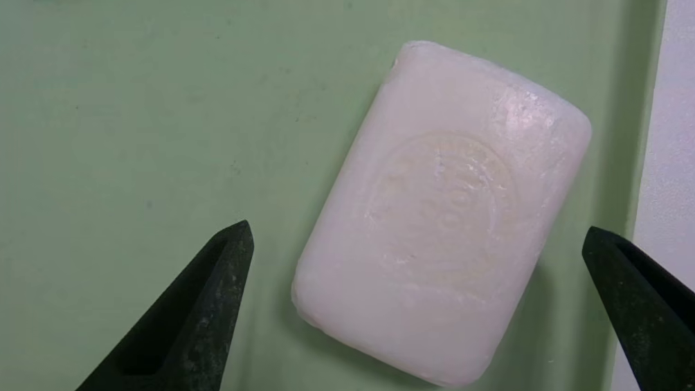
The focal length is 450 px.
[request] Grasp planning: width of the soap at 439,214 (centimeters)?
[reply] 5.8 centimeters
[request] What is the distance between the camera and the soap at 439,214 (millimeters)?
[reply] 118 millimeters
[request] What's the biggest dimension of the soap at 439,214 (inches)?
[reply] 3.3 inches
